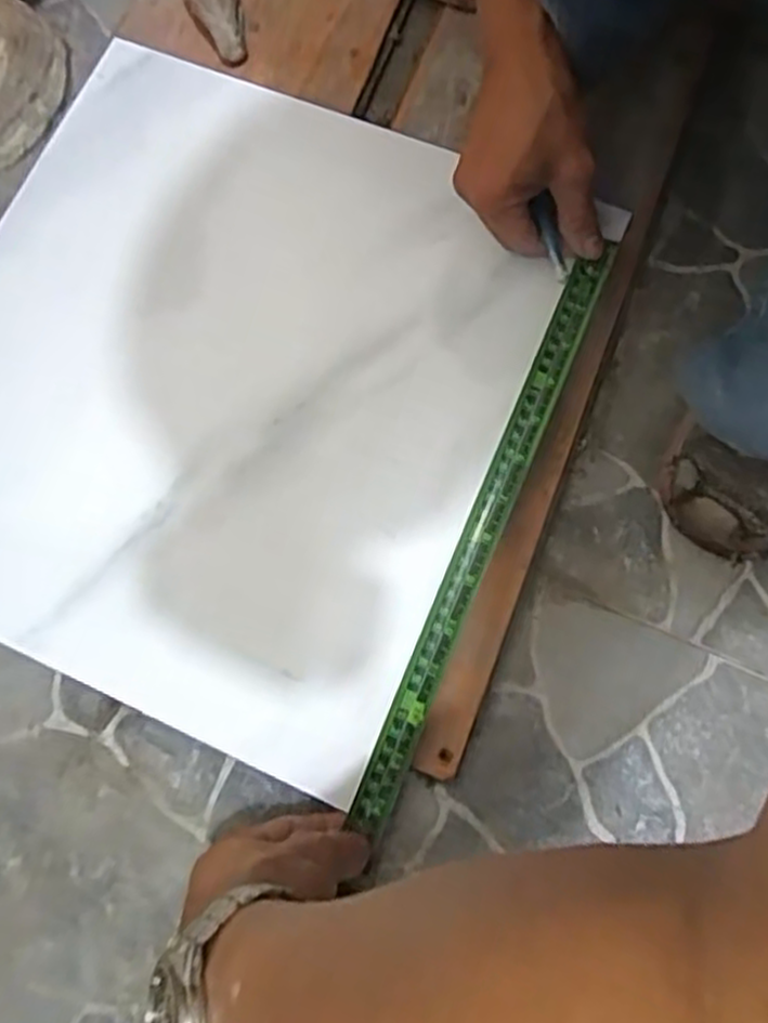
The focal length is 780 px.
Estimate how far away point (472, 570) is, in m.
0.464
